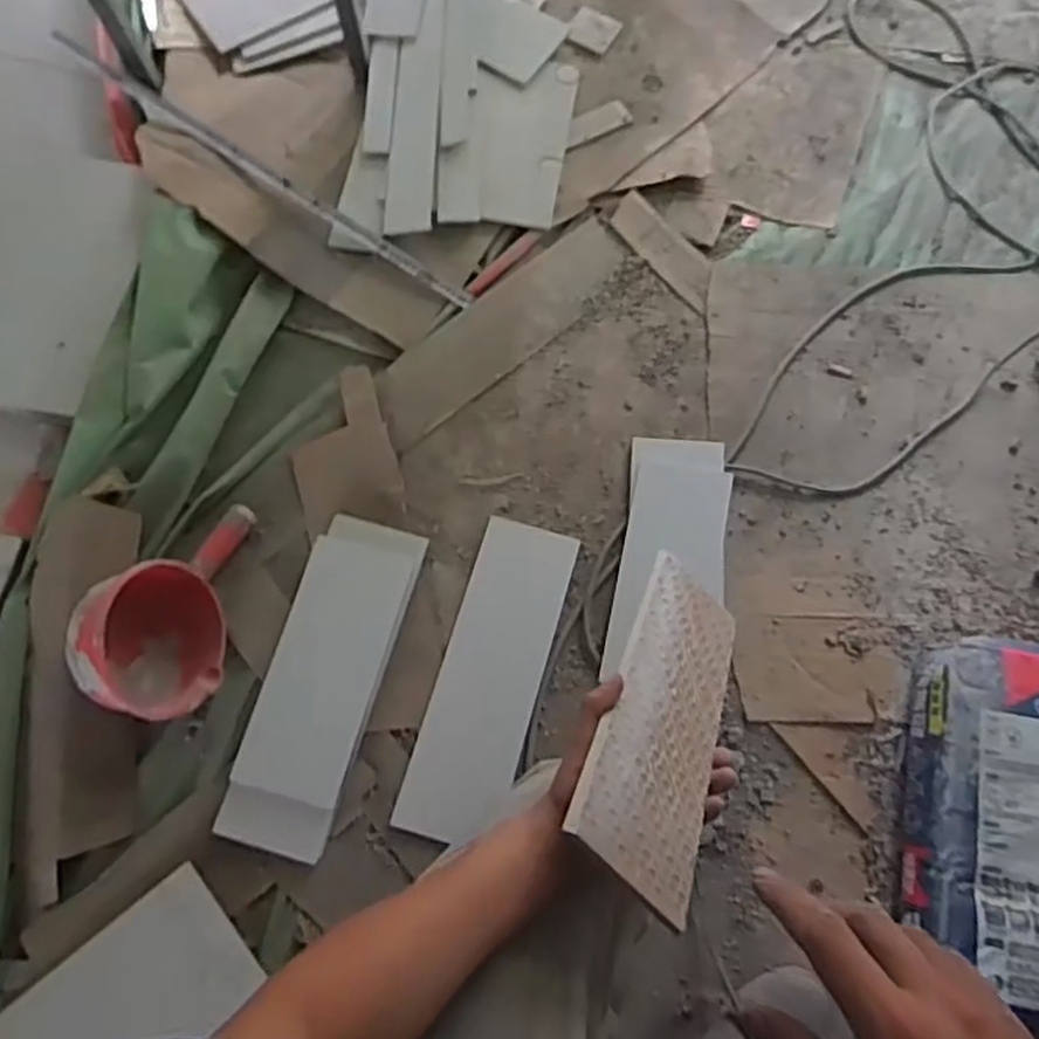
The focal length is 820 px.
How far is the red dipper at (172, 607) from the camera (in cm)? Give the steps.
Edges: (231, 506), (185, 715)
True size ≈ 25.0 cm
Apparent size = √((231 − 185)² + (715 − 506)²) = 214 px
Distance = focal length × true size / apparent size = 820 × 25.0 / 214 = 95.8 cm
